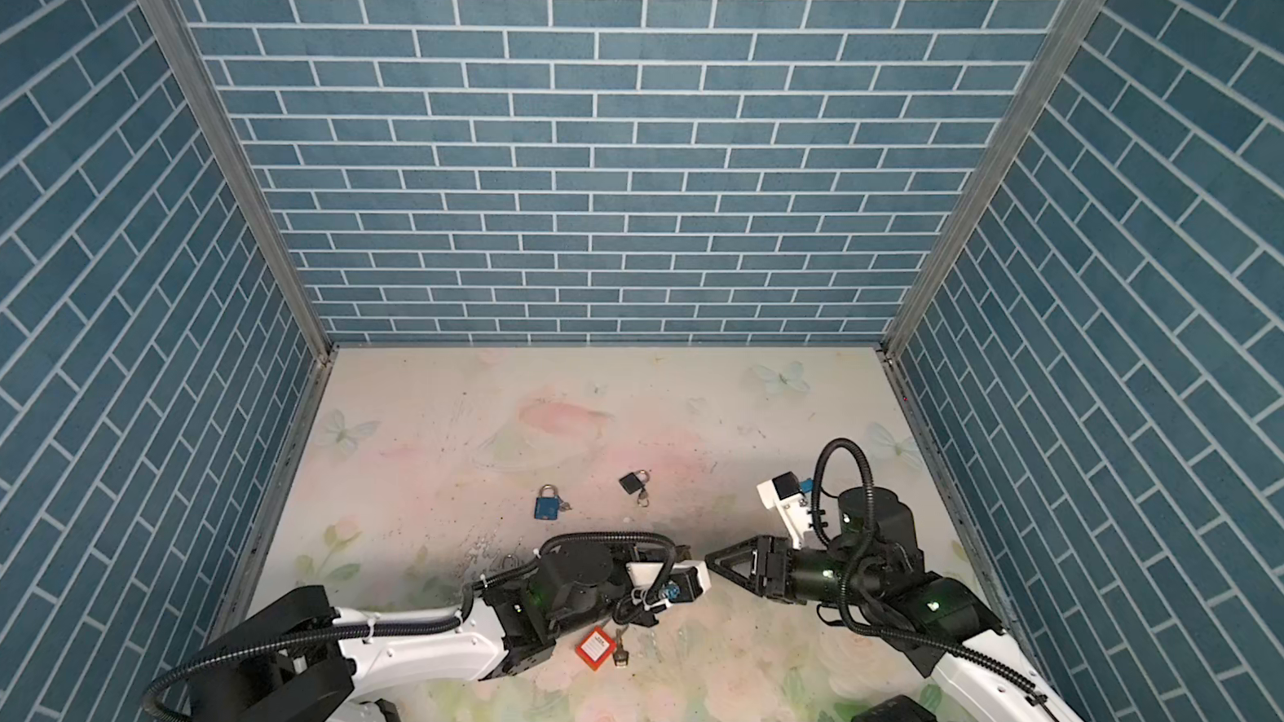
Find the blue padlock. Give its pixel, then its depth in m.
(546, 505), 0.986 m
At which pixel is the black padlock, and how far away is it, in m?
(632, 482), 1.019 m
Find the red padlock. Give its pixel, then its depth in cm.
(596, 648), 83.8 cm
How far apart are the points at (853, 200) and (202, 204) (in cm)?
103.2
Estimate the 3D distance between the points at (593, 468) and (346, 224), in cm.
60.7
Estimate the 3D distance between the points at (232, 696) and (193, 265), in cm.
67.1
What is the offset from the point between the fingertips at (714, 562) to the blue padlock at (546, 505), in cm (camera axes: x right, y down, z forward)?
-22.3, -2.7, 24.8
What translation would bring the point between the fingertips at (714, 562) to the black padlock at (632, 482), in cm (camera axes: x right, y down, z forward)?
-8.0, -6.0, 28.1
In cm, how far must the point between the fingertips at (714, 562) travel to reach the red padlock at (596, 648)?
22.8
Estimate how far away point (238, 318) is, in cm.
98.2
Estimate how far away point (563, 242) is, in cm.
107.6
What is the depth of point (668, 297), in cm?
118.2
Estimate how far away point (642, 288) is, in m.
1.162
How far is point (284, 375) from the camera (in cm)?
113.6
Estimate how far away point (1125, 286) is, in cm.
73.9
